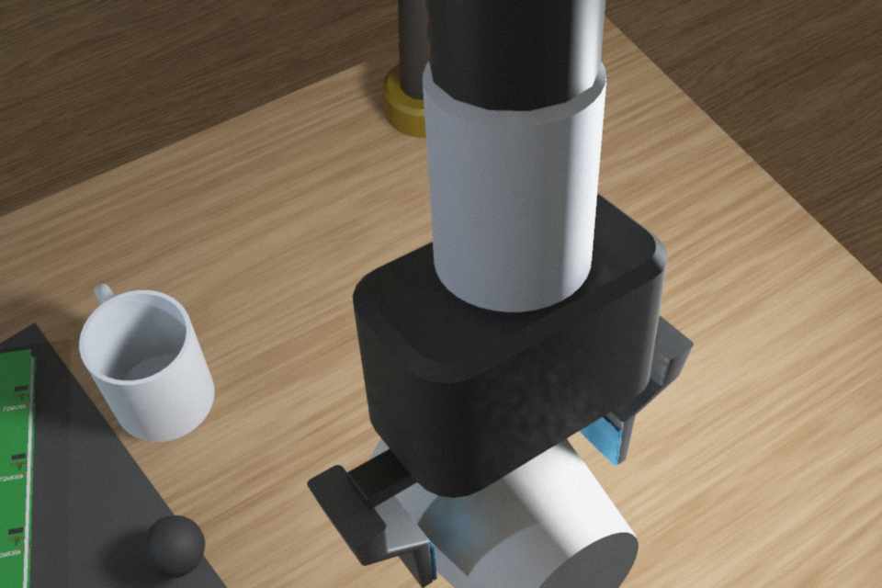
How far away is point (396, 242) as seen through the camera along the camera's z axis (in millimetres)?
806

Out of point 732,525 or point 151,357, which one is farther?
point 151,357

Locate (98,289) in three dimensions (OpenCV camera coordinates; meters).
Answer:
(-0.237, -0.003, 0.688)

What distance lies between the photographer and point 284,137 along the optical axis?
86.5 centimetres

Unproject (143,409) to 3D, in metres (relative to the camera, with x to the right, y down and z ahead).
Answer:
(-0.199, 0.077, 0.664)

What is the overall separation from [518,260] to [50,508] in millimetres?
537

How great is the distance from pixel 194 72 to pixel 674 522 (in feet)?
5.664

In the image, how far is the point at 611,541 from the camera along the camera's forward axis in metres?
0.338

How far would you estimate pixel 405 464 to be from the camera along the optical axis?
0.300m

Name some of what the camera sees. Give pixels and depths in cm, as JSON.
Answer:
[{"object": "ball", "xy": [173, 547], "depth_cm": 62.7}]

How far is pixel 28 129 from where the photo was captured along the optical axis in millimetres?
2037

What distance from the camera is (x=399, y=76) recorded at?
858 millimetres

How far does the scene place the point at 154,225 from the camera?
2.660 feet

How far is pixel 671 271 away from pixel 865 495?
0.219 metres

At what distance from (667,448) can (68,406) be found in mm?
434

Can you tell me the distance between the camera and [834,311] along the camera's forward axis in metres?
0.776

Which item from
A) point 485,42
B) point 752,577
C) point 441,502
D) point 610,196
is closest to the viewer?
point 485,42

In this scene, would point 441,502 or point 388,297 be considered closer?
point 388,297
